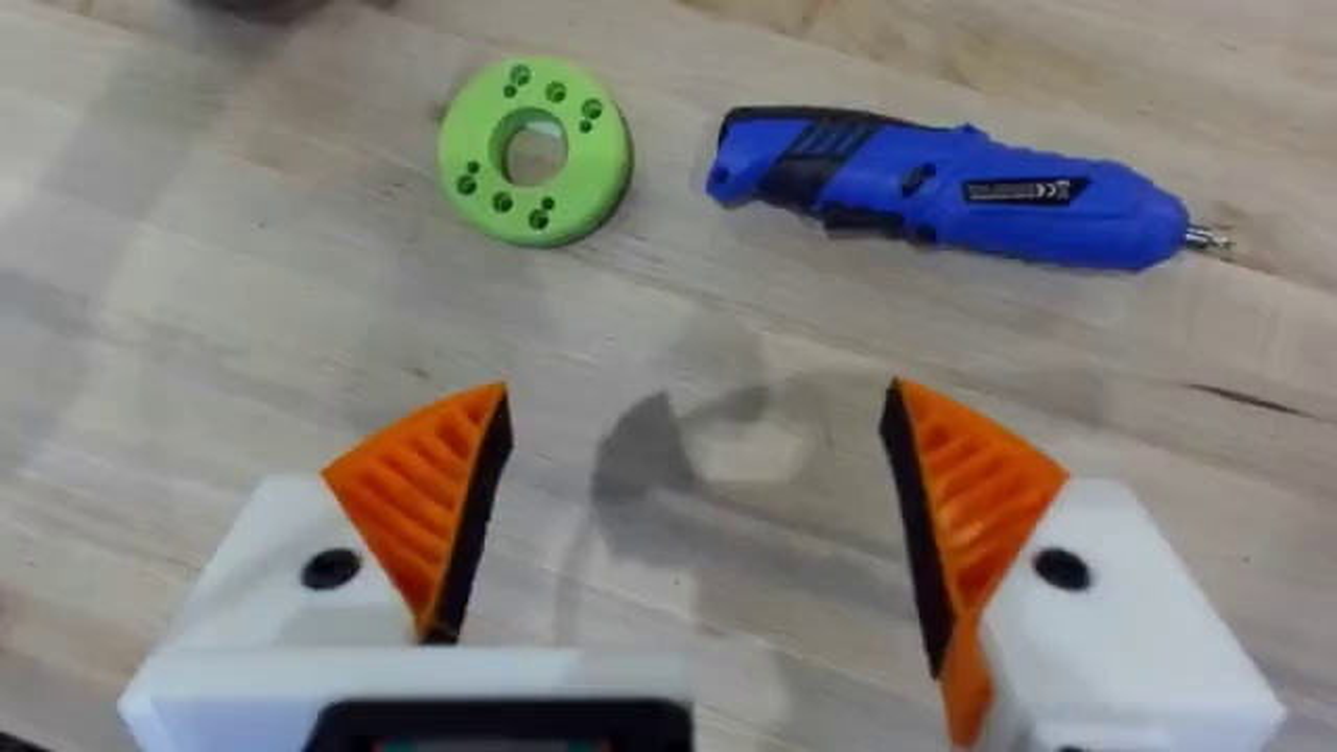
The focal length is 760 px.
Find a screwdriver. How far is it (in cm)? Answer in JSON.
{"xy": [899, 178], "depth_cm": 32.6}
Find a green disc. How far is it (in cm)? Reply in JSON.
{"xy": [535, 90], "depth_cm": 35.8}
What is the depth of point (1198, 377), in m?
0.352
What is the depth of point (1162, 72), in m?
0.359
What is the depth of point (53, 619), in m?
0.390
